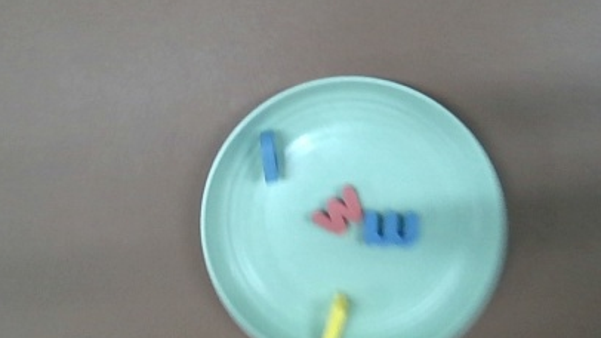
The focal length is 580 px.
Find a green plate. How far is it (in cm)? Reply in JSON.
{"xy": [372, 135], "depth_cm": 38.8}
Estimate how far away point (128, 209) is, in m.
0.418
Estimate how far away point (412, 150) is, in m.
0.386
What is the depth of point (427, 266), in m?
0.395
